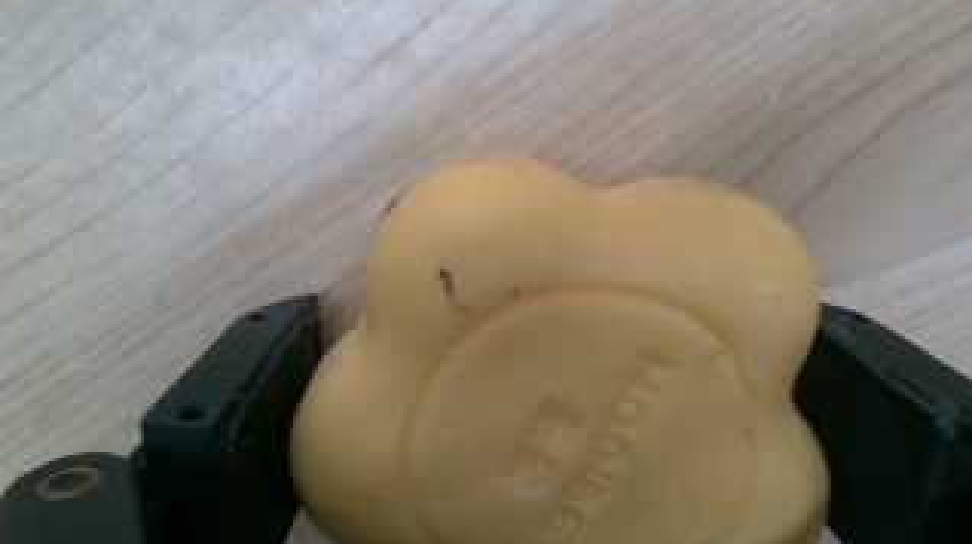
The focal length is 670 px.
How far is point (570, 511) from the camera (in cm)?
6.4
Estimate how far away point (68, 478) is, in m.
0.065
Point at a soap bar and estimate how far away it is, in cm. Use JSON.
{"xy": [554, 447], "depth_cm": 6.3}
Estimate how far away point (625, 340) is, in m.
0.061
